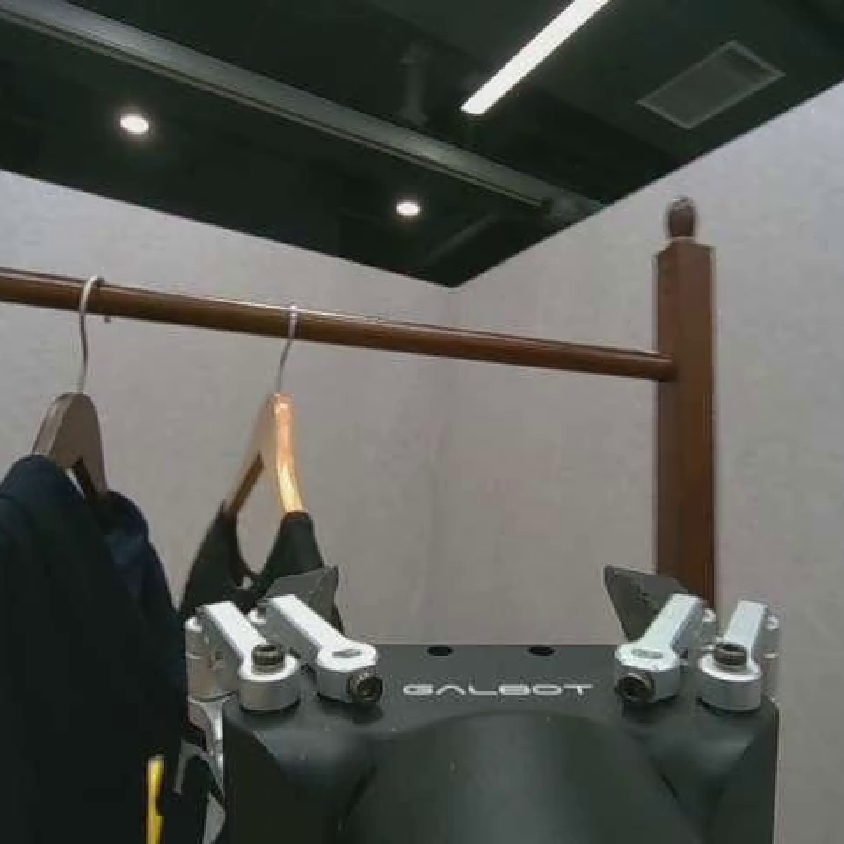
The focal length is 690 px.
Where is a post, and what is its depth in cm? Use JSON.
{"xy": [684, 264], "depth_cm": 58.7}
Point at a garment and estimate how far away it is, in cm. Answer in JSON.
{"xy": [36, 681], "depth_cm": 36.0}
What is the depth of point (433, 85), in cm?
433.6
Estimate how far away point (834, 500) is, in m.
1.274
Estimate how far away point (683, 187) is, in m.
1.636
